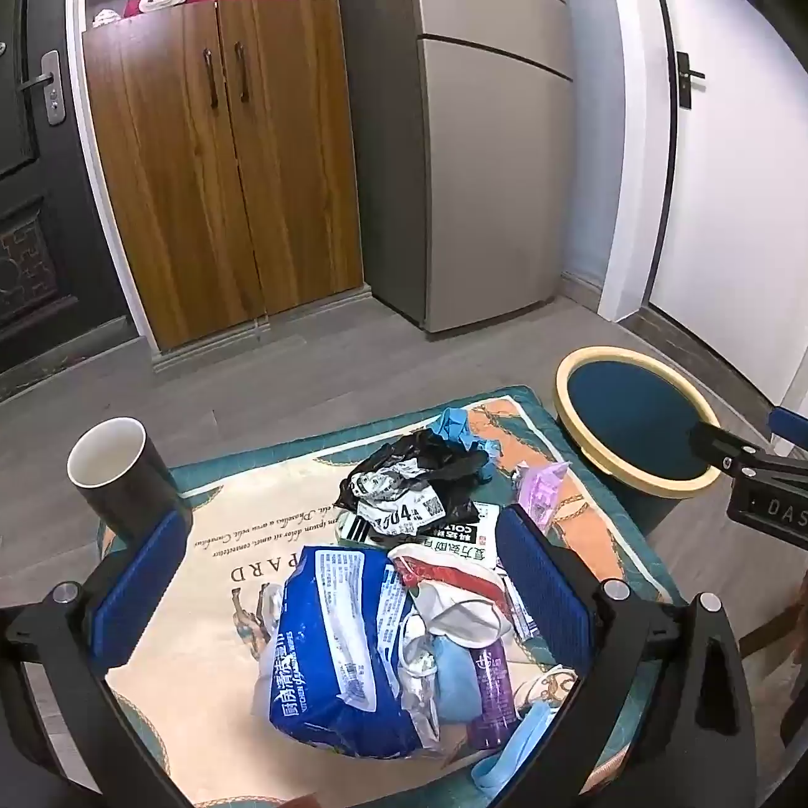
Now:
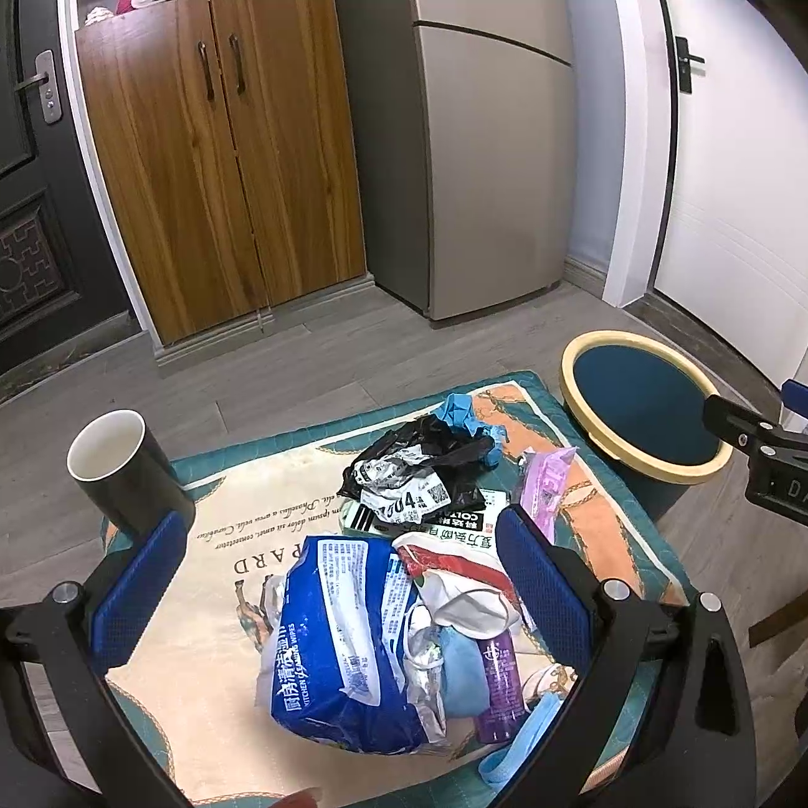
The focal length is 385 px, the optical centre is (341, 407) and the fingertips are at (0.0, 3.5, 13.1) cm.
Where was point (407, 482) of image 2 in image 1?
[403, 494]
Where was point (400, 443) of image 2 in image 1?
[397, 456]
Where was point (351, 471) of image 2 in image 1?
[347, 483]
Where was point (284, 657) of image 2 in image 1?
[282, 664]
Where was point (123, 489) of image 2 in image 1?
[122, 495]
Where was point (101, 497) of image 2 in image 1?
[99, 503]
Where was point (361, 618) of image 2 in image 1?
[358, 627]
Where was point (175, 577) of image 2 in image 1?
[174, 579]
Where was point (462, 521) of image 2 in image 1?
[456, 533]
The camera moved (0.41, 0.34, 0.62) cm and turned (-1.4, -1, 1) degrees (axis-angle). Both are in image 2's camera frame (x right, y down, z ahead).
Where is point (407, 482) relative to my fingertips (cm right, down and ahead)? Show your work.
Match in image 1: (403, 494)
Lens distortion: small
With the camera's turn undone = (403, 494) rotated by (1.4, 1, -1) degrees = (411, 483)
Shift in x = 411 - 407 = 4 px, too small to triangulate
Depth ~ 28.3 cm
Right of the camera ~ 5.0 cm
Down from the camera ~ 5.6 cm
From the fingertips = (right, down, depth) - fingertips = (5.0, 5.6, 28.3) - (0.0, 3.5, 13.1) = (5.0, 2.1, 15.2) cm
Between the fingers? no
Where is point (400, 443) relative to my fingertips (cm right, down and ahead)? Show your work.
Match in image 1: (397, 456)
Lens distortion: small
With the camera's turn undone = (397, 456) rotated by (1.4, 1, -1) degrees = (404, 446)
Shift in x = 404 - 400 = 4 px, too small to triangulate
Depth ~ 31.5 cm
Right of the camera = (x - centre x) * depth / focal length = (400 - 341) * 31.5 / 385 = 4.8 cm
Down from the camera = (y - centre y) * depth / focal length = (443 - 407) * 31.5 / 385 = 2.9 cm
From the fingertips = (right, down, depth) - fingertips = (4.8, 2.9, 31.5) - (0.0, 3.5, 13.1) = (4.8, -0.6, 18.4) cm
Between the fingers? no
